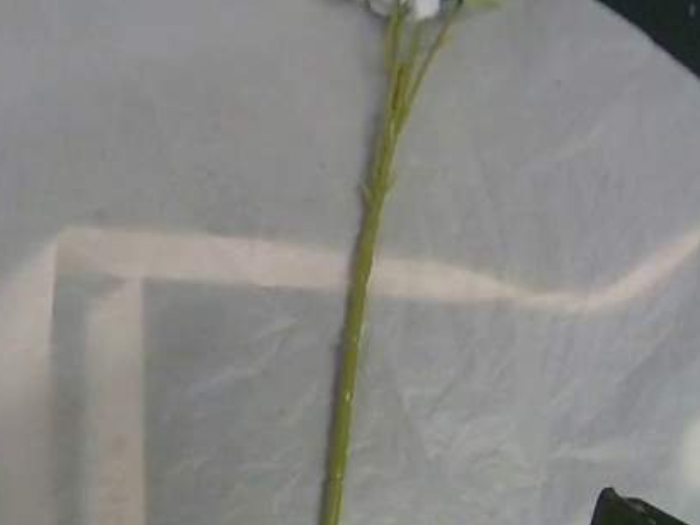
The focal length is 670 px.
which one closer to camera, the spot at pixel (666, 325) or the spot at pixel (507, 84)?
The spot at pixel (666, 325)
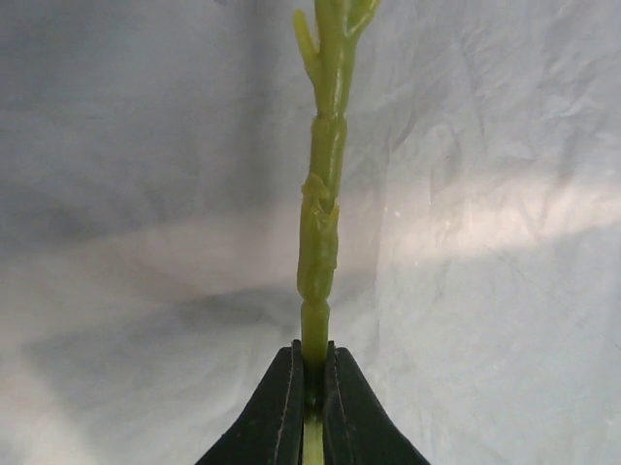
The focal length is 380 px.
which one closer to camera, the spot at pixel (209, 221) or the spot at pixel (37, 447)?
The spot at pixel (209, 221)
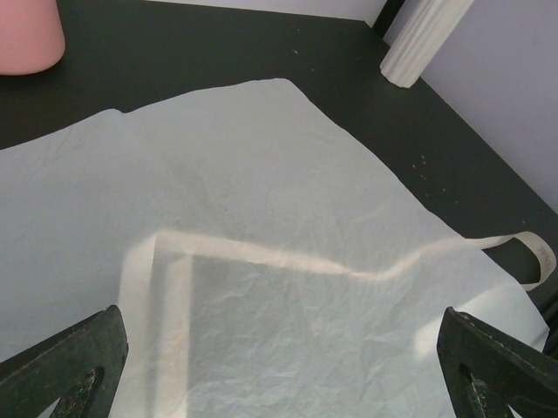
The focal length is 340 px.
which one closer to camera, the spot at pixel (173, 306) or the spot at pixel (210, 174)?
The spot at pixel (173, 306)
